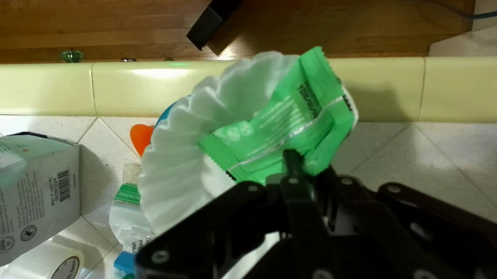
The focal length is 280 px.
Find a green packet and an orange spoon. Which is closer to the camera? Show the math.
Green packet: at (306, 120), depth ≈ 15.6 cm
Orange spoon: at (140, 132), depth ≈ 28.3 cm
Comparison: 15.6 < 28.3
Closer: green packet
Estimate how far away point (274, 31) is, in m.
1.10
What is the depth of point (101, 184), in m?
0.32
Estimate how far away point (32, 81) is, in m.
0.30
